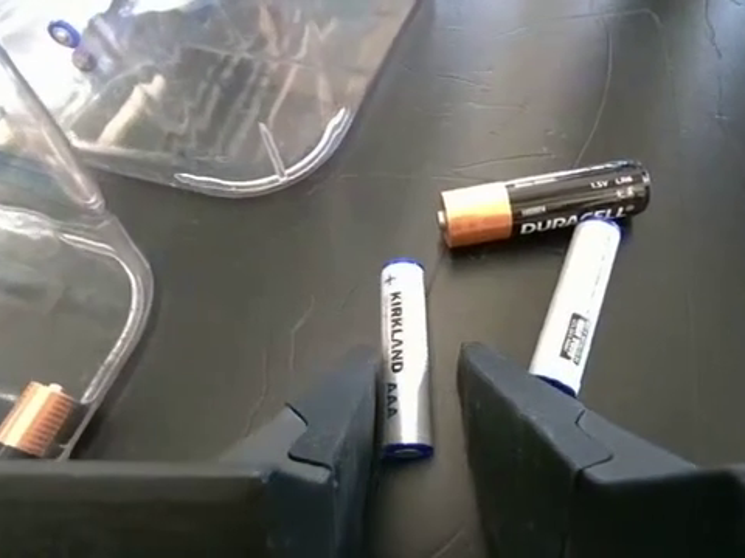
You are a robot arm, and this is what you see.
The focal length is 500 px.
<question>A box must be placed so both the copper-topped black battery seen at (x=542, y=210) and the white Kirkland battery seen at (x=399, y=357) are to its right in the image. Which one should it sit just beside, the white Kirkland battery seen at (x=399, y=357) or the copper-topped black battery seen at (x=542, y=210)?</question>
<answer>the white Kirkland battery</answer>
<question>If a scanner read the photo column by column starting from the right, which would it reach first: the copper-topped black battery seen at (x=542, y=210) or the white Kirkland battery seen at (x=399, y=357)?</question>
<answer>the copper-topped black battery</answer>
